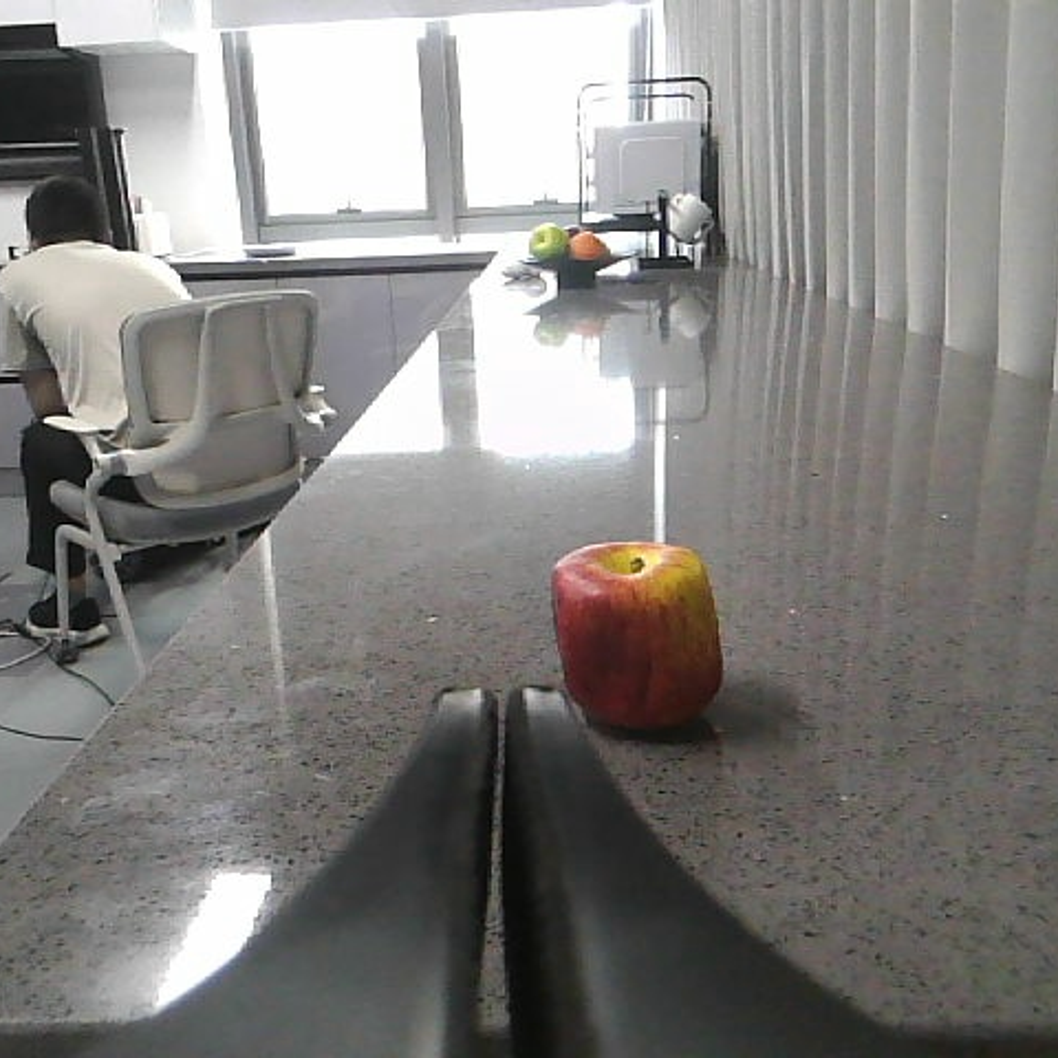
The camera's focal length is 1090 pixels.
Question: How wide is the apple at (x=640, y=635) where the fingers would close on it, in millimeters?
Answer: 60 mm

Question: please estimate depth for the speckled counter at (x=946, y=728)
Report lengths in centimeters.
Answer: 41.8 cm

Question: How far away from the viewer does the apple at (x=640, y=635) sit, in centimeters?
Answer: 40.2 cm

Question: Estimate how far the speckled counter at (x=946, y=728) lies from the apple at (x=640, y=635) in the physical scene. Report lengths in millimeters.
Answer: 126 mm

